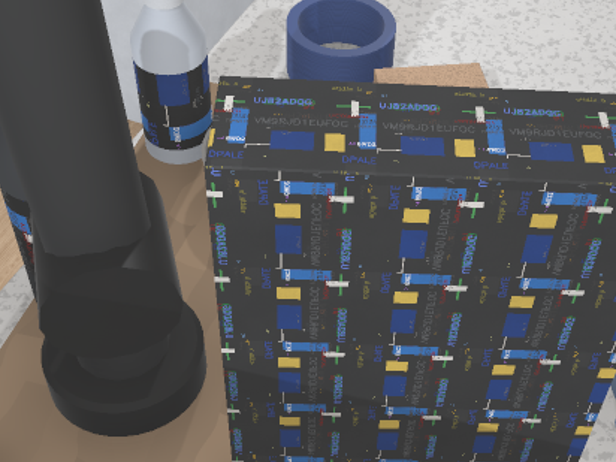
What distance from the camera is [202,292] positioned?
70.8 cm

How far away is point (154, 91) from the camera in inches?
29.50

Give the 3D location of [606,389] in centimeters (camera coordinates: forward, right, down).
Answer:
(47.5, 14.8, 7.8)

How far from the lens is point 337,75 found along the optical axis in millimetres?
839

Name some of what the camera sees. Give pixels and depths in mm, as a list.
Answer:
- bottle [171,71]: 733 mm

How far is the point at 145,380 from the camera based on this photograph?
61.4 cm

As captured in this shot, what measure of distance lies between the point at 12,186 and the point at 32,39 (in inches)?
7.52

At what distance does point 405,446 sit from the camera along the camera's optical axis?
520 millimetres

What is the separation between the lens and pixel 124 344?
0.569 metres

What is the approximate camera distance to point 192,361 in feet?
2.048

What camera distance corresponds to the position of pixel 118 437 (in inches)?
24.64

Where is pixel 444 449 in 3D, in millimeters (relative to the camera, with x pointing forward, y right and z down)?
(521, 74, 118)

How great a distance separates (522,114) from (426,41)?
0.537 meters
